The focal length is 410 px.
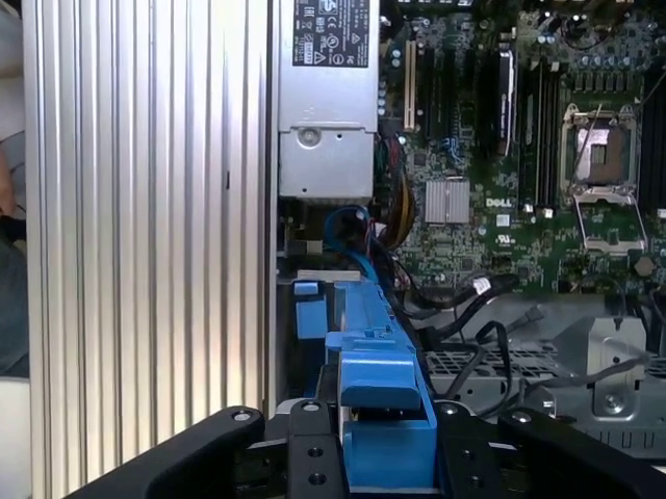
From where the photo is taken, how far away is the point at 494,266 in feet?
1.38

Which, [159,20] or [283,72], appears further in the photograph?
[159,20]

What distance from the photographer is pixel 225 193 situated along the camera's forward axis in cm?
43.9

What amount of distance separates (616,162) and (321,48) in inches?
13.00

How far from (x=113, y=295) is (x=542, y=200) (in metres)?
0.46

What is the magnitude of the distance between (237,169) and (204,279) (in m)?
0.12

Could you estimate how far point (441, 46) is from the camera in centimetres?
40.6

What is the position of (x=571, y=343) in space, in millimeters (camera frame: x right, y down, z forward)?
(214, 80, 367)

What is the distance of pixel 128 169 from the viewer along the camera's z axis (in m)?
0.44

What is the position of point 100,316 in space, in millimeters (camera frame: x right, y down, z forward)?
(-257, 69, 450)

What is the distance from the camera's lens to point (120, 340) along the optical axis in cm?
44.9

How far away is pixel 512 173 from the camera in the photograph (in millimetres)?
414

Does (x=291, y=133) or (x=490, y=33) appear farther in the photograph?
(x=490, y=33)

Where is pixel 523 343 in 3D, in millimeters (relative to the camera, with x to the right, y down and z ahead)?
(202, 95, 435)

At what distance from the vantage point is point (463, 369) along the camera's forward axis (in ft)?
0.81

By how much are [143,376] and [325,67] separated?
37.5cm

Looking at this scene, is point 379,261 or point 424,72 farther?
point 424,72

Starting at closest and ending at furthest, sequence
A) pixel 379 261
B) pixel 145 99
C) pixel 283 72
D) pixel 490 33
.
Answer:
pixel 283 72, pixel 379 261, pixel 490 33, pixel 145 99

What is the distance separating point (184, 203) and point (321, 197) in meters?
0.22

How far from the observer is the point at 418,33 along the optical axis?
40.5 cm

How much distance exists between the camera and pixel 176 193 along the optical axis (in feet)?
1.44

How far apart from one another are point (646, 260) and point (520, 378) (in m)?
0.22

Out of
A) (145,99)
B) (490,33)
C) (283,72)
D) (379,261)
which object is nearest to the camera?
(283,72)
